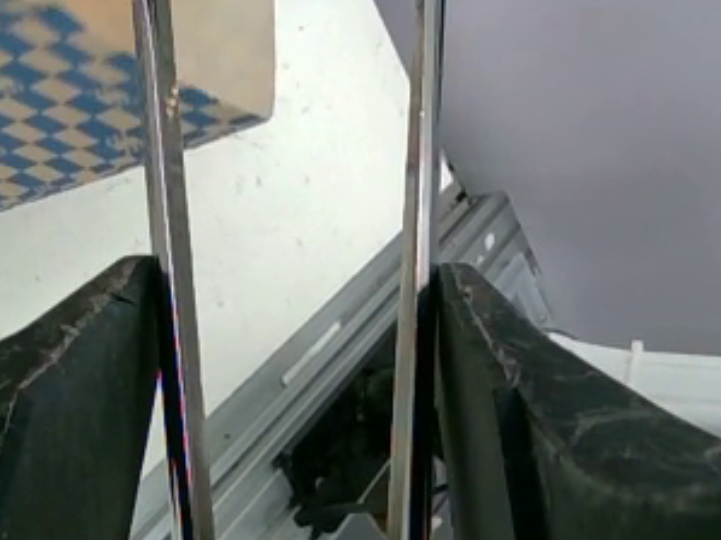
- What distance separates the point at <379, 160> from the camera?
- Approximately 78.2 cm.
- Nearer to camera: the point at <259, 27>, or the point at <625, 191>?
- The point at <259, 27>.
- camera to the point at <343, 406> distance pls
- Approximately 69.9 cm.
